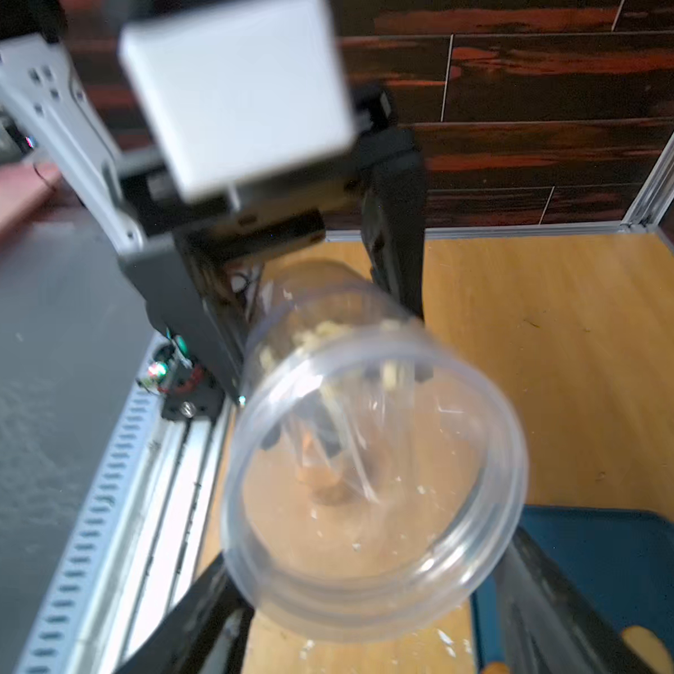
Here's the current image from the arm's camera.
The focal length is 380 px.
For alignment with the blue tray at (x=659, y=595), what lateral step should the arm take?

Looks like 26.5 cm to the right.

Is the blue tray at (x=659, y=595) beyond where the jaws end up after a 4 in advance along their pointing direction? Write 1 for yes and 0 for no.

1

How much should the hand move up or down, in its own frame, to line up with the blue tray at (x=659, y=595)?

Move the gripper 26.7 cm down.

